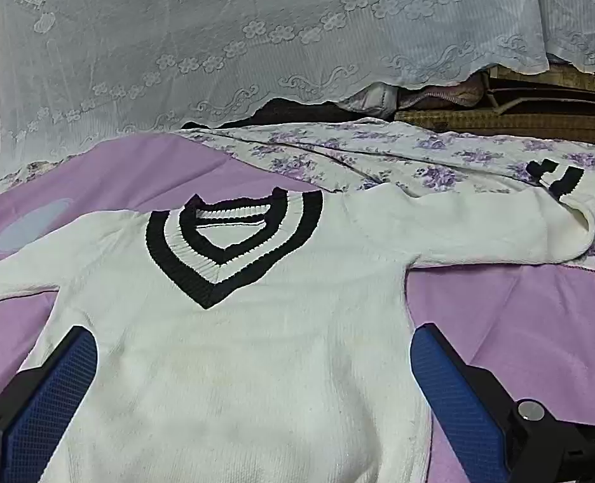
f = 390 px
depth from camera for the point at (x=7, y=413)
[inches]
It's 2.4 inches away.
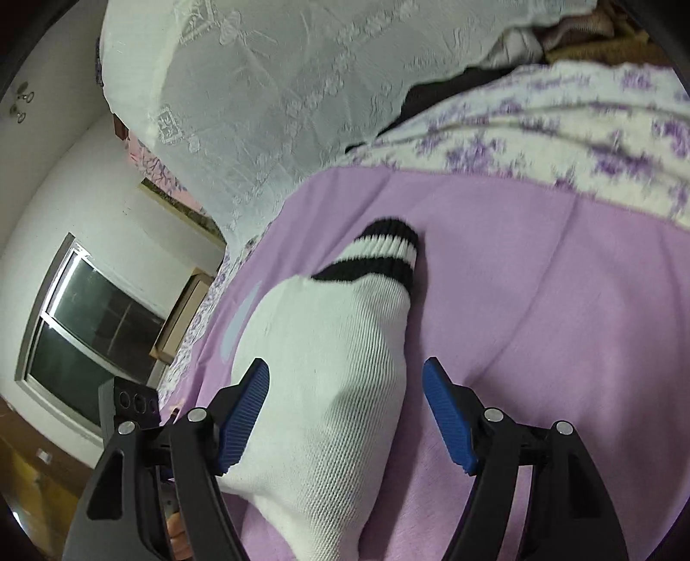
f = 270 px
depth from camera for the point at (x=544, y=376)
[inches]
It's 3.9 inches away.
